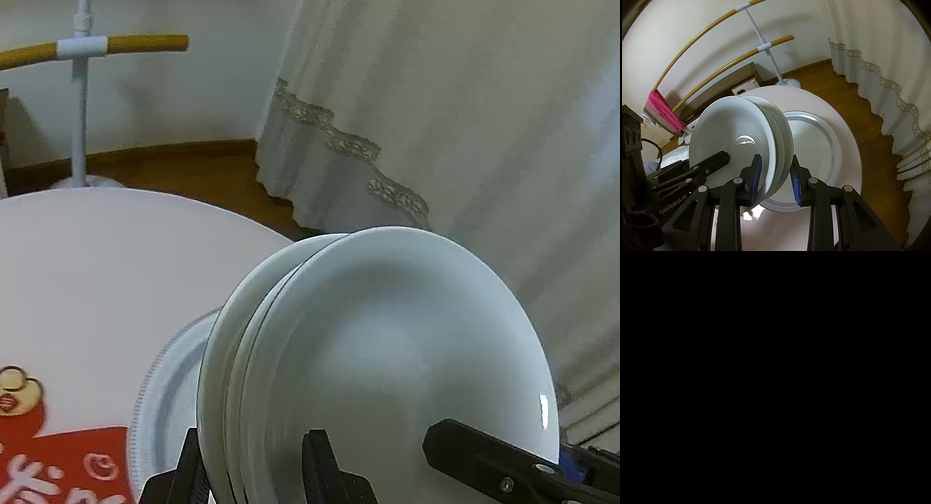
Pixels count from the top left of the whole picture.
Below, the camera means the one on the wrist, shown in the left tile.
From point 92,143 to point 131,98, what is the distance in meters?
0.223

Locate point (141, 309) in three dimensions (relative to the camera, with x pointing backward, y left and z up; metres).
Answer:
(-0.274, 0.122, -0.039)

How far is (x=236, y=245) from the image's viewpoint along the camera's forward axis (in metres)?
0.348

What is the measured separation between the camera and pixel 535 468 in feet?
0.320

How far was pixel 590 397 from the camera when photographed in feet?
2.143

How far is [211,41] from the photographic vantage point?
1.267 m

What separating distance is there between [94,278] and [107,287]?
14 mm

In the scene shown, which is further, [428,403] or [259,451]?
[428,403]

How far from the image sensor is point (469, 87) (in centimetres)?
82.1

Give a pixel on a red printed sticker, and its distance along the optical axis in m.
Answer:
(25,471), 0.167 m

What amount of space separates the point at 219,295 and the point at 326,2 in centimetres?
110.9

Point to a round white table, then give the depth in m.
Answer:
(44, 275), 0.265 m

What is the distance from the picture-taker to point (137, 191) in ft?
1.184

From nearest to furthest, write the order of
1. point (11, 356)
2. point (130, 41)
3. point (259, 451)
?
point (259, 451) → point (11, 356) → point (130, 41)

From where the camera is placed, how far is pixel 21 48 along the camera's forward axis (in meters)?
0.681

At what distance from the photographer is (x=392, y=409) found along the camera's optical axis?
0.439ft

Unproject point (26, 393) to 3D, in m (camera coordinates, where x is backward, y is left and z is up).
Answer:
(-0.200, 0.179, -0.083)

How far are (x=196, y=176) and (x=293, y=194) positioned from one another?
0.372m
